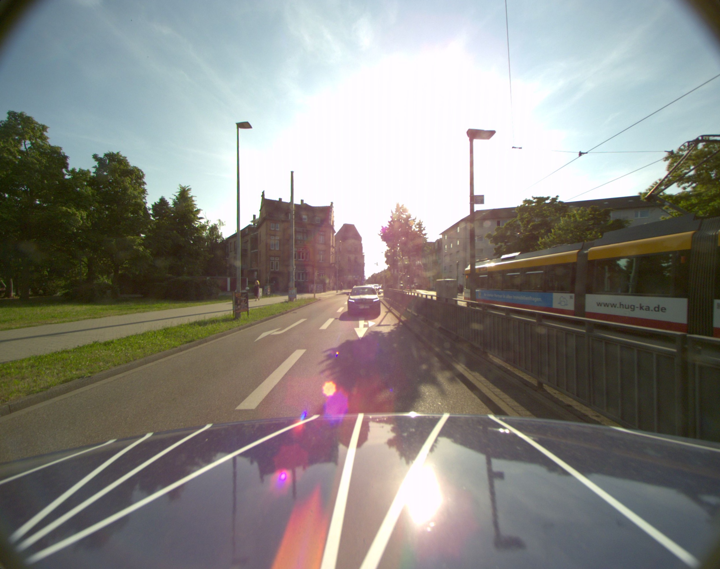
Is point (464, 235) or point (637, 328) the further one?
point (464, 235)

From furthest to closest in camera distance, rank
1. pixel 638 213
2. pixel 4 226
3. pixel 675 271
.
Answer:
pixel 638 213
pixel 4 226
pixel 675 271

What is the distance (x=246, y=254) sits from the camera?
59.5 metres

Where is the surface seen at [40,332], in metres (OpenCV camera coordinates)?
(-10.16, 1.42, 8.00)

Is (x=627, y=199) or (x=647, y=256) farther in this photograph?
(x=627, y=199)

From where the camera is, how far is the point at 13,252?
21.3 m

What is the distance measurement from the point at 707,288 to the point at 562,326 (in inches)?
180

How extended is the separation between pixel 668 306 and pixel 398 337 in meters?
7.34

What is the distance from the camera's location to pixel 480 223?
177 ft

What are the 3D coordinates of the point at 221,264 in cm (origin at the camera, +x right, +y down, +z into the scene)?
(-3280, -522, 5925)

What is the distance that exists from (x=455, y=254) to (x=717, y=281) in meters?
56.3

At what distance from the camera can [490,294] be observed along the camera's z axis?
16650 mm

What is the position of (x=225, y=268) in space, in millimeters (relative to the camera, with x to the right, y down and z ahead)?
(-32006, -4377, 59561)

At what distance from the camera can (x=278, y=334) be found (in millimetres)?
8925

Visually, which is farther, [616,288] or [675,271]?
[616,288]

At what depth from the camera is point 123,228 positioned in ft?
68.2

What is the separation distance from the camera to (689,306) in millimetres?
6450

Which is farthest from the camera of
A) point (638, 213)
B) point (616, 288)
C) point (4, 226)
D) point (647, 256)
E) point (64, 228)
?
point (638, 213)

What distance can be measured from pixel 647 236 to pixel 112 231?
33.3m

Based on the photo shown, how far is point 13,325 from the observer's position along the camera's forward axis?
353 inches

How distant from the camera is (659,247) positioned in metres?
7.14

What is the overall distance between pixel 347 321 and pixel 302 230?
1509 inches

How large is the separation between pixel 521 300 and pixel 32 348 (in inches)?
711
